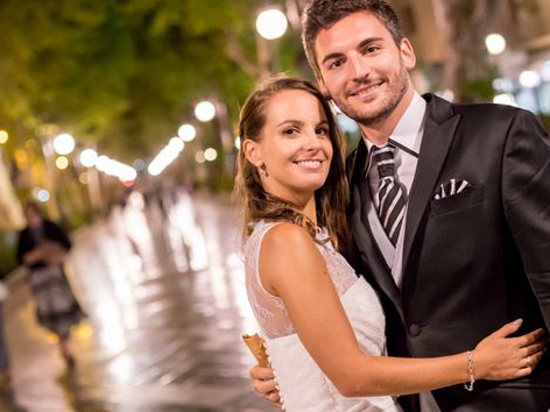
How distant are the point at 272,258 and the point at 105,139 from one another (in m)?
65.5

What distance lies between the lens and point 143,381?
7.94 metres

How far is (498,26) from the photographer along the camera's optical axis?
31111 millimetres

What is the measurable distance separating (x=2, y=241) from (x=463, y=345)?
23.4 meters

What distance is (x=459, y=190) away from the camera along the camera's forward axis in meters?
2.10

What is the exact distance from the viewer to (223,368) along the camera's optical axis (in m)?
7.65

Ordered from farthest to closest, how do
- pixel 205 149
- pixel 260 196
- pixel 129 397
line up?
pixel 205 149
pixel 129 397
pixel 260 196

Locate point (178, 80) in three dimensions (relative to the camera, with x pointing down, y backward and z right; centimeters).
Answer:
(-703, -4100, -538)

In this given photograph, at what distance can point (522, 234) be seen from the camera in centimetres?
201

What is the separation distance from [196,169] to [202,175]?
5559 millimetres

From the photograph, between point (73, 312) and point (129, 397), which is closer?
point (129, 397)

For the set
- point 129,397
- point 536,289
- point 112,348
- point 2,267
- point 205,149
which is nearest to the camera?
point 536,289

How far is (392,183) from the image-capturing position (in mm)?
2282

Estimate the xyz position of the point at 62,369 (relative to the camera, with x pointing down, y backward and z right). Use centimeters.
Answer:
(211, -949, -274)

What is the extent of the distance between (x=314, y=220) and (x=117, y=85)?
39.1 metres

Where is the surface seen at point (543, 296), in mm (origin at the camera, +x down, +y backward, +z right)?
(249, -1978, 739)

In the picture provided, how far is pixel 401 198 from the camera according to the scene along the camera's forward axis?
7.34 ft

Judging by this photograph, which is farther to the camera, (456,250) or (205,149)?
(205,149)

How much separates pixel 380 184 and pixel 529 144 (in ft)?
1.61

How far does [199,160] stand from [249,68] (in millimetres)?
31124

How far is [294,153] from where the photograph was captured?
2.32m

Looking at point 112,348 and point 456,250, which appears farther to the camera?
point 112,348

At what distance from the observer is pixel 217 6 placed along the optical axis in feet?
79.4
